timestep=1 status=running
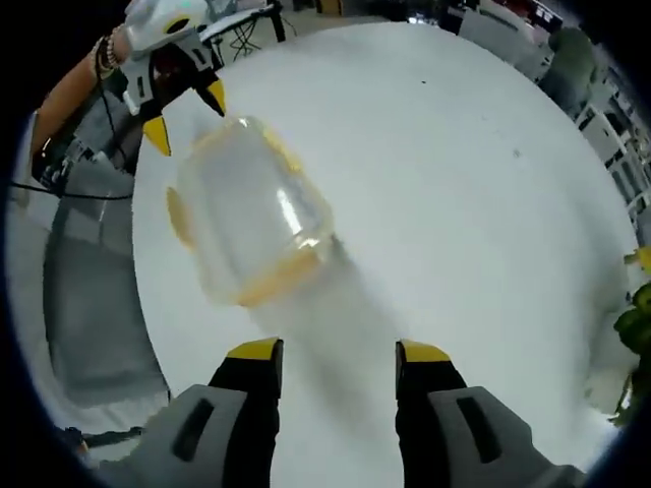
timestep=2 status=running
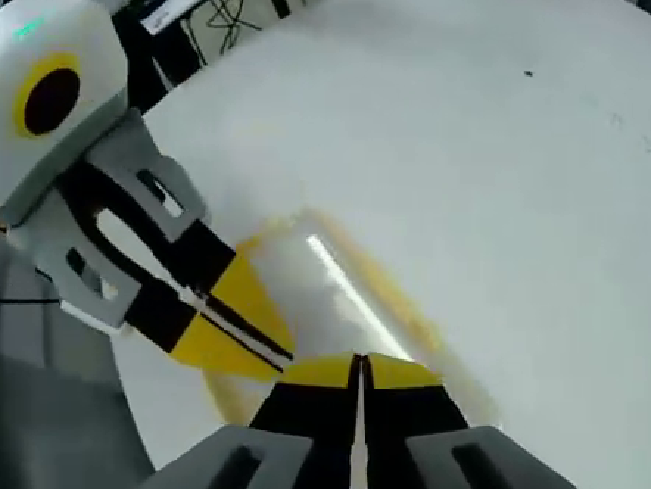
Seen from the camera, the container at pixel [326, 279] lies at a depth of 24.9 cm.
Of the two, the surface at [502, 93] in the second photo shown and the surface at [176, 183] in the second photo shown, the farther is the surface at [502, 93] in the second photo shown.
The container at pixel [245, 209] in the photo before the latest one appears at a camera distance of 23.4 cm.
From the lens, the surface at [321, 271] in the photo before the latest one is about 20.4 cm away.
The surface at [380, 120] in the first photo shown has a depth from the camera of 25.9 cm.
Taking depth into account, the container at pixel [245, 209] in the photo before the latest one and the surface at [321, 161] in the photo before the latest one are 10.7 cm apart.
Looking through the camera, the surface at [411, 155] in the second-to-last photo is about 23.6 cm away.
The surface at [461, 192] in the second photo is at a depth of 24.3 cm.
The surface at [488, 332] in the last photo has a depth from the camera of 19.1 cm.
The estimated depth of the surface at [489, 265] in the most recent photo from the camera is 21.0 cm.
